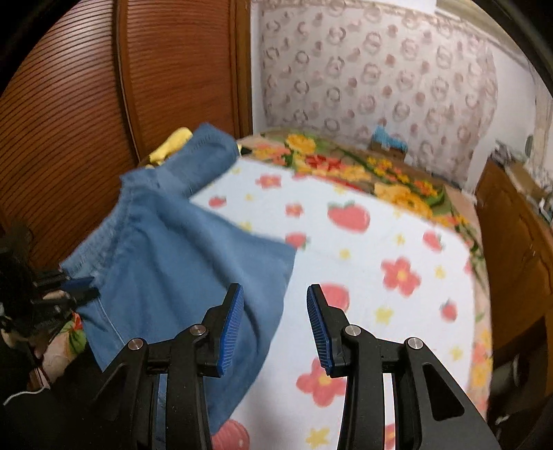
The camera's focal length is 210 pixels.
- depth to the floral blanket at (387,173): 106.9 cm
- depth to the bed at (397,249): 35.4 cm
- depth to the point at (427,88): 112.8 cm
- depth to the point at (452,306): 26.5 cm
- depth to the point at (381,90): 136.5 cm
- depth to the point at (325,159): 112.4 cm
